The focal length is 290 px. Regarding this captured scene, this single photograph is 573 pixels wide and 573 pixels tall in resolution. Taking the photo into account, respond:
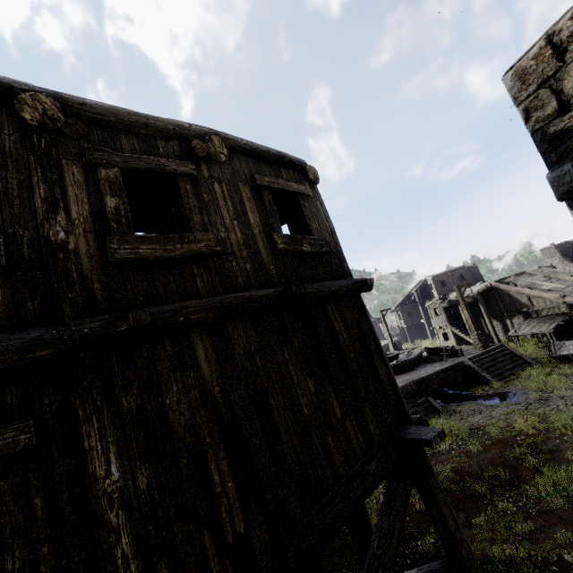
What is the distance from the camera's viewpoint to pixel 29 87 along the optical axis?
3164mm

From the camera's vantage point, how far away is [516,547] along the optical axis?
700 cm

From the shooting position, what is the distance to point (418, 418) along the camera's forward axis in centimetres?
539

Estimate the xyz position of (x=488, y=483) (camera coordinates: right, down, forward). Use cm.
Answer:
(679, 661, 963)

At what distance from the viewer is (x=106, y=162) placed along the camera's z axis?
339 centimetres

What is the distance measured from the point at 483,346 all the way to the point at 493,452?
11.2 meters

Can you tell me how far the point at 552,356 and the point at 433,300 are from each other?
14617 millimetres

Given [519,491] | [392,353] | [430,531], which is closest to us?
[430,531]

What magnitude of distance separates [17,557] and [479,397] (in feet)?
63.8

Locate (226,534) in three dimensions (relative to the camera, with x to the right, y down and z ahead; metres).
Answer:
(-0.56, 2.34, 2.70)

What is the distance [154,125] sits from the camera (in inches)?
157

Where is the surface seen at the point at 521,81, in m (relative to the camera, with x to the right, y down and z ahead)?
(2.13, -1.85, 2.60)

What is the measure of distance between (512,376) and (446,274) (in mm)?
24897

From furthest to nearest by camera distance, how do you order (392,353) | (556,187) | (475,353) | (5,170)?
(392,353)
(475,353)
(5,170)
(556,187)

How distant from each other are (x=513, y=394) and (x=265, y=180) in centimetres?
1761

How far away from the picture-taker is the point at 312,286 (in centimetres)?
437

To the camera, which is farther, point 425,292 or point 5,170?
point 425,292

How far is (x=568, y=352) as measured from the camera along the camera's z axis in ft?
56.2

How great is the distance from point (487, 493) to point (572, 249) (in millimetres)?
48664

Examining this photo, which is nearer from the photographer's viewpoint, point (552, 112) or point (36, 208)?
point (552, 112)

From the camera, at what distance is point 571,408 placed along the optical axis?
11.7m

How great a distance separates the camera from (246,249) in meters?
4.29

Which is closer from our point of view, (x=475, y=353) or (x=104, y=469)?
(x=104, y=469)
